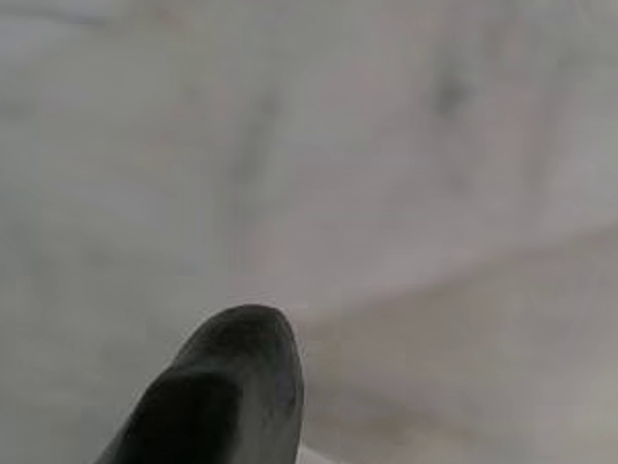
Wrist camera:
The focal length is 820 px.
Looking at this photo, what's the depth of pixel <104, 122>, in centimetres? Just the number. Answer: 78.0
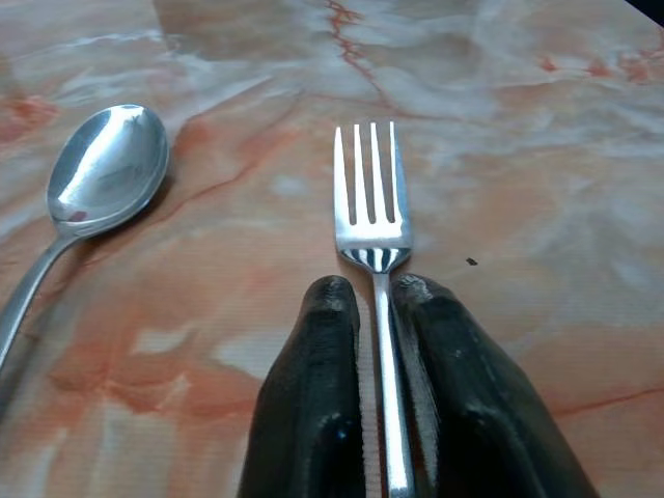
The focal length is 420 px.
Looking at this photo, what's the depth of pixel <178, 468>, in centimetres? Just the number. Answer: 9.0
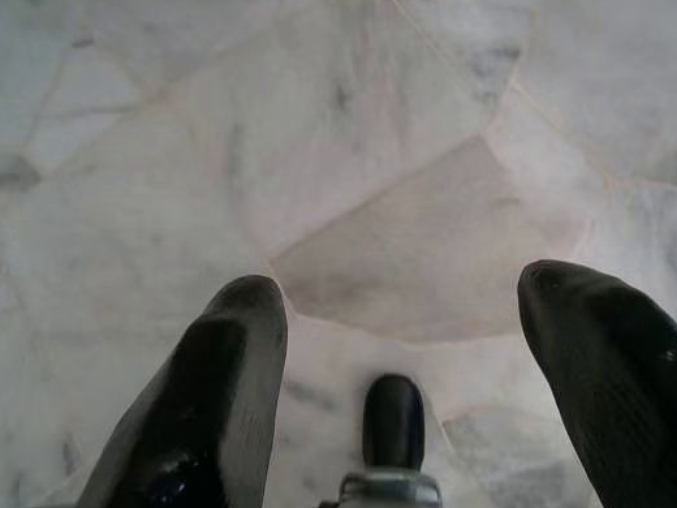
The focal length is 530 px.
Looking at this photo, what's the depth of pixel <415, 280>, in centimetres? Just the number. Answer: 69.8
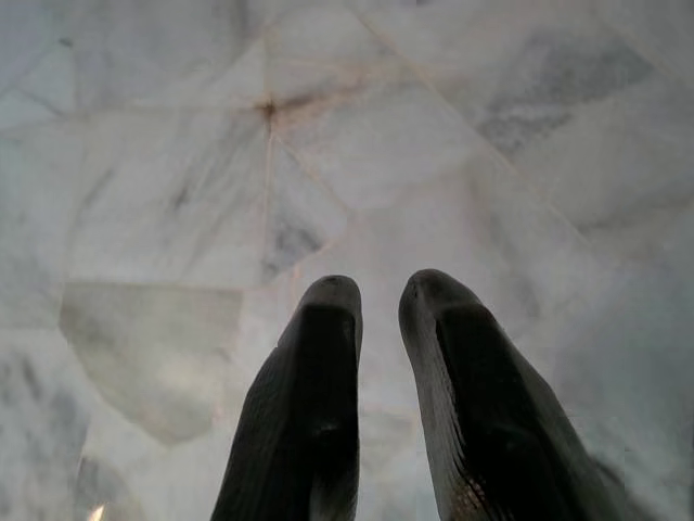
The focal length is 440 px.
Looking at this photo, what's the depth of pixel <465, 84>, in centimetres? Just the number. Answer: 75.7
